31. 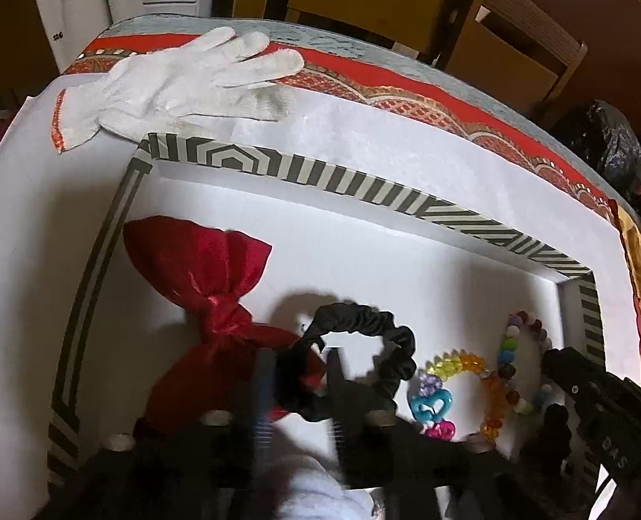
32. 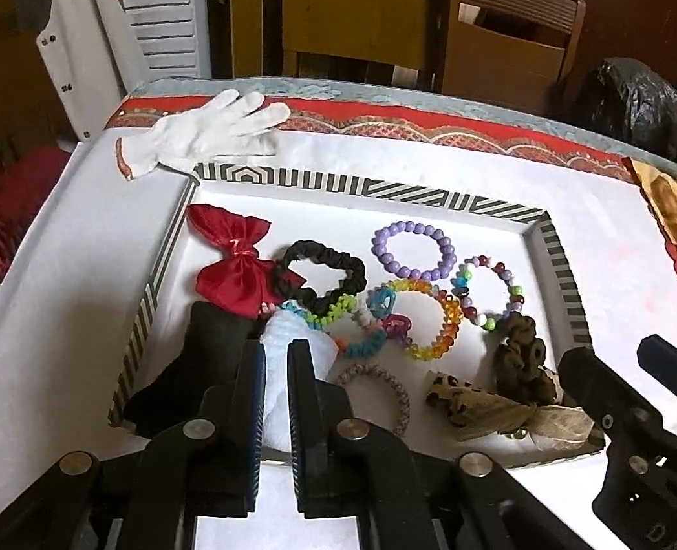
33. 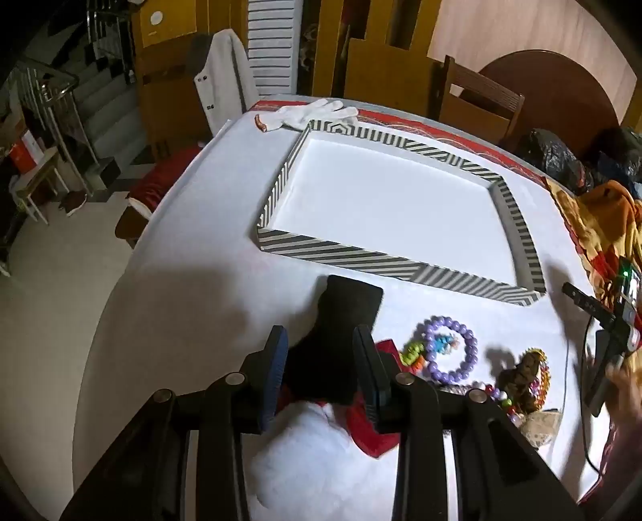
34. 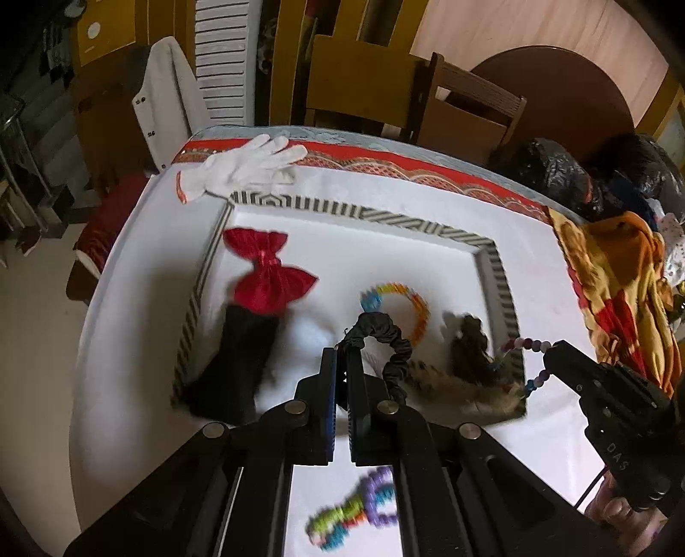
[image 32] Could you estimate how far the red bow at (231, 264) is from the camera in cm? 27.0 cm
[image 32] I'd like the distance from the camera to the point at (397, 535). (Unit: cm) 5.2 cm
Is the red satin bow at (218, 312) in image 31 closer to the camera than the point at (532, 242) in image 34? Yes
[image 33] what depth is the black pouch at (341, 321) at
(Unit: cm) 17.0 cm
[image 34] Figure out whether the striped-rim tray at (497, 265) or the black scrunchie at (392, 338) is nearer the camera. The black scrunchie
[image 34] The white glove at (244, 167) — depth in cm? 31.7 cm
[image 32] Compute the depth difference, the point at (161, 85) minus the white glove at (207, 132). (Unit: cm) 6.5 cm
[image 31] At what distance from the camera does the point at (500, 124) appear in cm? 30.7 cm
